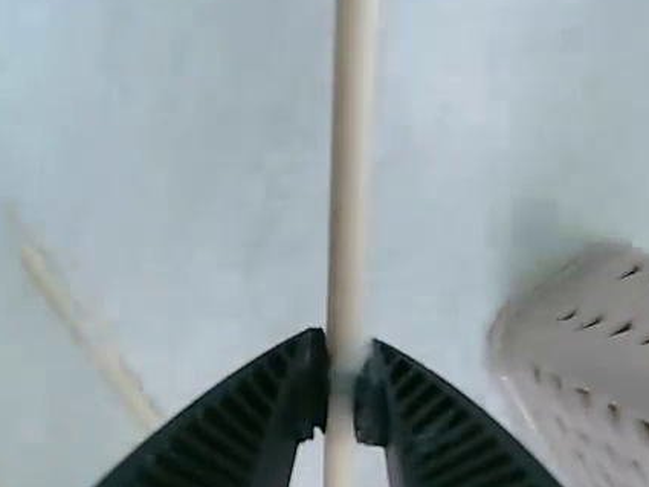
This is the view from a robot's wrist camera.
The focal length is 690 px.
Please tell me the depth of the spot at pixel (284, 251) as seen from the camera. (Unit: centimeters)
24.5 centimetres.
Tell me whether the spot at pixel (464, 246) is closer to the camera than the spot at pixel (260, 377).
No.
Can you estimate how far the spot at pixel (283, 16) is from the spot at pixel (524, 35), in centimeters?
9.0 centimetres.
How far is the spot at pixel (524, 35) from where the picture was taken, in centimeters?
25.8 centimetres.
